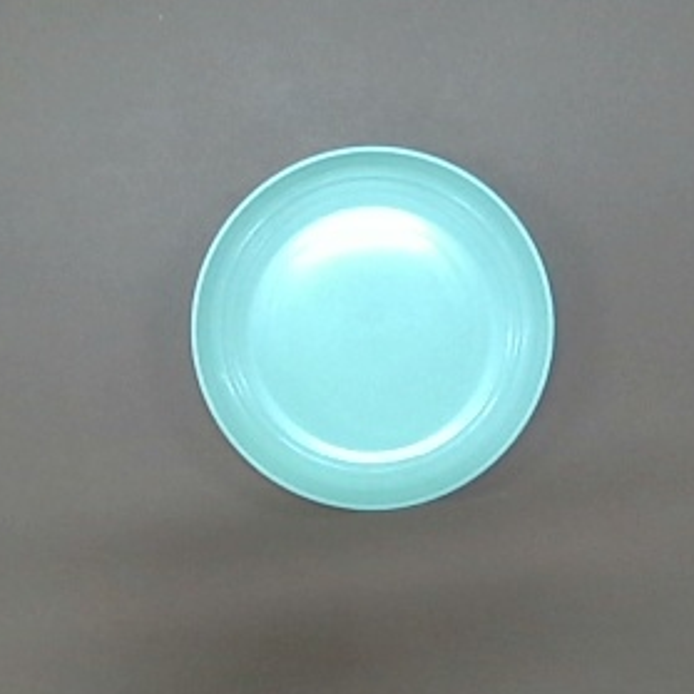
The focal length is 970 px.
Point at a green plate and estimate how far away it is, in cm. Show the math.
Pixel: (371, 309)
Edge pixels: (192, 328), (553, 328)
Span in the image = 553 - 192 = 361 px
True span ≈ 19.7 cm
Depth = focal length * true span / span in the image = 970 * 19.7 / 361 = 52.9 cm
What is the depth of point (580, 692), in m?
0.581
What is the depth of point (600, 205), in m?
0.540
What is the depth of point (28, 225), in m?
0.544
